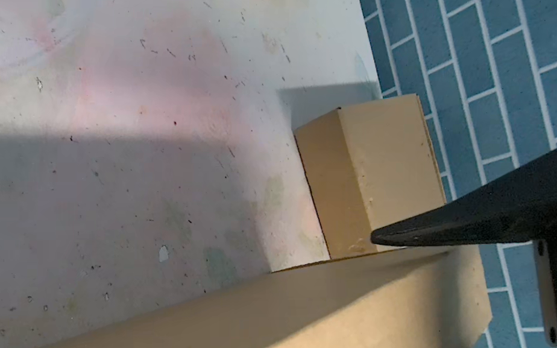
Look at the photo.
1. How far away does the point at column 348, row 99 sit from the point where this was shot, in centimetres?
approx. 66.1 centimetres
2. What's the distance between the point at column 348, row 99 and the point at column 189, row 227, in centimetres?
approx. 39.3 centimetres
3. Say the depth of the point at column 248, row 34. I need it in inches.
approx. 18.9 inches
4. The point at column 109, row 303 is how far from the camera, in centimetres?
approx. 24.2 centimetres
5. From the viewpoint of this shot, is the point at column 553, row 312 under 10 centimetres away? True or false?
false
